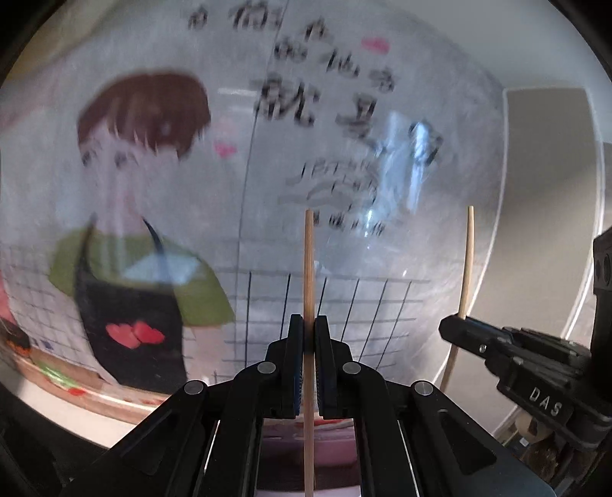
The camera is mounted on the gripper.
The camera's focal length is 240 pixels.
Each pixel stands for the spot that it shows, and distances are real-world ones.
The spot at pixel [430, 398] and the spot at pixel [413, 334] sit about 31.2 cm from each other.
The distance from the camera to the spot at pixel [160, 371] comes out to 24.4 cm.
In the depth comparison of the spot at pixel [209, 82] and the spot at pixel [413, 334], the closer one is the spot at pixel [209, 82].
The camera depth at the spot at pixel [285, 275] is 24.4 cm.
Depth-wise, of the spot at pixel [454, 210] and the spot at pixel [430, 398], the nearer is the spot at pixel [430, 398].
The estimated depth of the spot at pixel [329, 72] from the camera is 18.4 cm.
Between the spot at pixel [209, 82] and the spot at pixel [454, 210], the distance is 33.2 cm.
